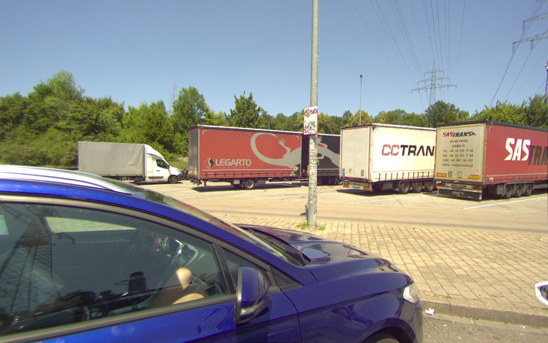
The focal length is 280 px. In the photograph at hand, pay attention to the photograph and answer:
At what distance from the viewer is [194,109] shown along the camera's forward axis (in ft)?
134

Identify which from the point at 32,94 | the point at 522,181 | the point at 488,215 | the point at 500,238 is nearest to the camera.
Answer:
the point at 500,238

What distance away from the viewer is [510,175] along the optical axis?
52.4 feet

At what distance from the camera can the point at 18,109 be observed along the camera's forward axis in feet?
124

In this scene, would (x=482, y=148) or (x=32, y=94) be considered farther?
(x=32, y=94)

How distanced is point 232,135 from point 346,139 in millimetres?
7254

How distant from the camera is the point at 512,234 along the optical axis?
240 inches

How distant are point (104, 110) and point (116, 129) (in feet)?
28.6

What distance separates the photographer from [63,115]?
4177cm

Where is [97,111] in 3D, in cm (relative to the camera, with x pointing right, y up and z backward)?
(-2317, 777, -3649)

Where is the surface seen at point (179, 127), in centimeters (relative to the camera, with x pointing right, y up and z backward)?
(-1527, 688, -4422)

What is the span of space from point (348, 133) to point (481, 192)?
9.12 meters

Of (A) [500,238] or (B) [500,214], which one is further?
(B) [500,214]

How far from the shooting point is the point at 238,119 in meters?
44.3

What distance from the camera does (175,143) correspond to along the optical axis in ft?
135

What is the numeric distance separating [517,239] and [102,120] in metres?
43.0

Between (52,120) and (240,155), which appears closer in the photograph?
(240,155)

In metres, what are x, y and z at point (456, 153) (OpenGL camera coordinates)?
(9.82, 1.05, -15.28)

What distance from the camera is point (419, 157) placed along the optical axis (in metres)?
18.1

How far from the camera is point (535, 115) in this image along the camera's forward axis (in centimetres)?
3536

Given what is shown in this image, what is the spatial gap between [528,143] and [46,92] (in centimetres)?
5893

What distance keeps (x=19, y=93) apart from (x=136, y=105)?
15.6 m

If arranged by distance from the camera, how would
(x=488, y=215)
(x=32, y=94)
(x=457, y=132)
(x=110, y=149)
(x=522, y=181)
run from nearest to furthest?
(x=488, y=215) < (x=457, y=132) < (x=522, y=181) < (x=110, y=149) < (x=32, y=94)
